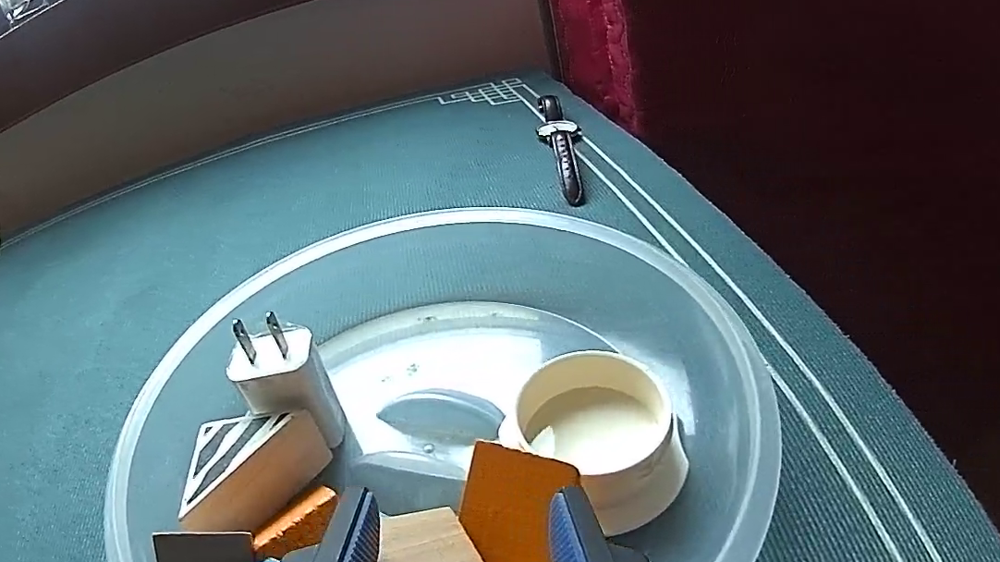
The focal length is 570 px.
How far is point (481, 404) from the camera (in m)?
0.209
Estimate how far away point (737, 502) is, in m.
0.131
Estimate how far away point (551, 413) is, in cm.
18.6
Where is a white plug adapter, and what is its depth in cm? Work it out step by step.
Pixel: (281, 384)
Endpoints: (273, 414), (312, 334)
Size in pixels = sqrt((312 - 273)^2 + (414 - 334)^2) = 89 px
Real size ≈ 3.1 cm
Distance = focal length * real size / size in pixels = 570 * 3.1 / 89 = 19.9 cm
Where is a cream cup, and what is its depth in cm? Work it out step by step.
Pixel: (604, 434)
Endpoints: (535, 372), (677, 494)
Size in pixels = sqrt((677 - 535)^2 + (494 - 372)^2) = 187 px
Real size ≈ 6.1 cm
Distance = focal length * real size / size in pixels = 570 * 6.1 / 187 = 18.6 cm
